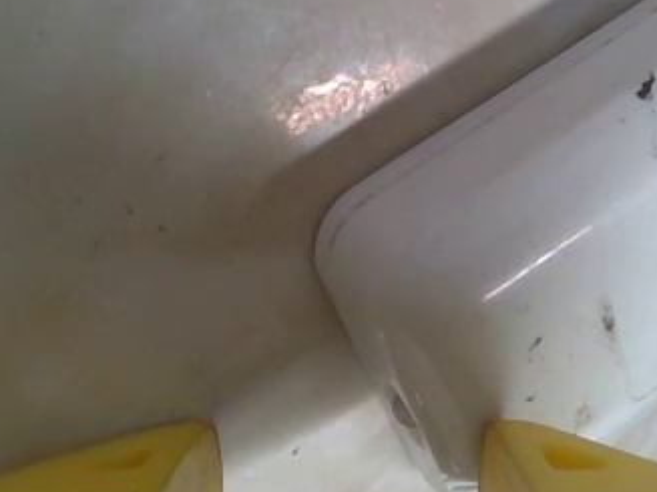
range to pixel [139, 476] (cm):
7.7
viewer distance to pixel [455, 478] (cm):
9.8
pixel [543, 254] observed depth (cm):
8.3
